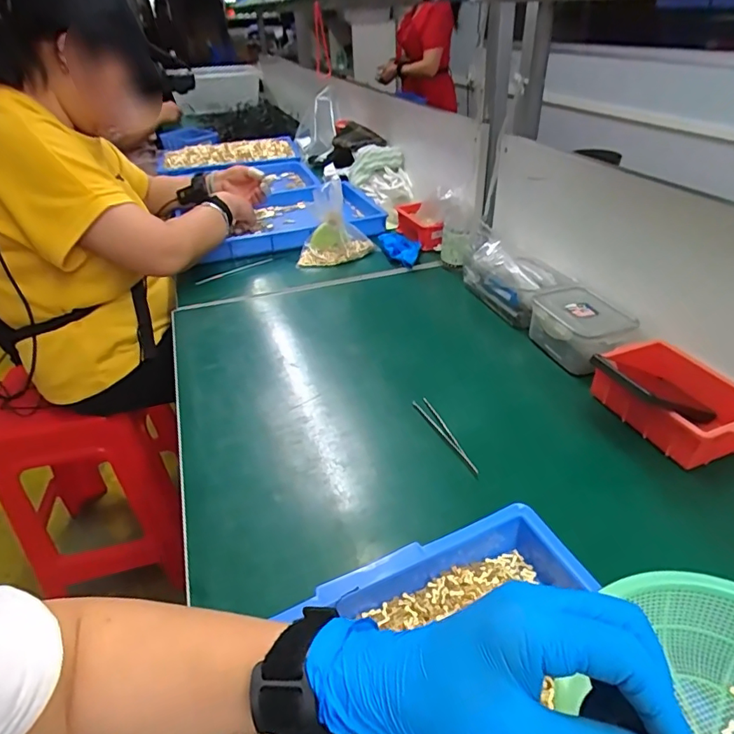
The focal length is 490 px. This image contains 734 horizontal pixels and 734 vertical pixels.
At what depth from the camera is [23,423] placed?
1022 millimetres

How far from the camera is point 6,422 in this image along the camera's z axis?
1.036m

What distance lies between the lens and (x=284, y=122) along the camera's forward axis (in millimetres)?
1949

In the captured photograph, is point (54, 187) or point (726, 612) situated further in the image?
point (54, 187)

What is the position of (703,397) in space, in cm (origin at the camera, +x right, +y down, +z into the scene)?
(36.5, 3.3, 53.3)

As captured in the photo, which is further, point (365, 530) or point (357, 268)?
point (357, 268)

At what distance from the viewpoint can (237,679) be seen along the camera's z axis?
0.248m

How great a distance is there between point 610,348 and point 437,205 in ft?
1.539

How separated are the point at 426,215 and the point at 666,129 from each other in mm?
1025

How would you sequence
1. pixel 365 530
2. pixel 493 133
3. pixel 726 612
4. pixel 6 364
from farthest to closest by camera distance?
1. pixel 6 364
2. pixel 493 133
3. pixel 365 530
4. pixel 726 612

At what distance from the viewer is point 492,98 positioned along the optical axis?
83.3 cm

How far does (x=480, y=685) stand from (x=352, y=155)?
1.213m

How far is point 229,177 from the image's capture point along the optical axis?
108.7cm

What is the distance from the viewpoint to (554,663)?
183mm

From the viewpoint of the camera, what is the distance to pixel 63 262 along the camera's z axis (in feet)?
2.630

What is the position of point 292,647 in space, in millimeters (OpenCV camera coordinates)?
(-37, 140, 245)

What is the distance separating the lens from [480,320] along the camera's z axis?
30.87 inches

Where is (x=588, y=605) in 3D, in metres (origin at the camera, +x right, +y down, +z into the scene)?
(0.090, 0.097, 0.199)

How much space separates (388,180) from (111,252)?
2.094 ft

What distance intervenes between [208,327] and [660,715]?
0.735m

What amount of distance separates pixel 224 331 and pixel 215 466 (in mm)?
302

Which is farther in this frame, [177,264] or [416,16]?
[416,16]

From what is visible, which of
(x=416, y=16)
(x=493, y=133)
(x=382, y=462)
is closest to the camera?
(x=382, y=462)
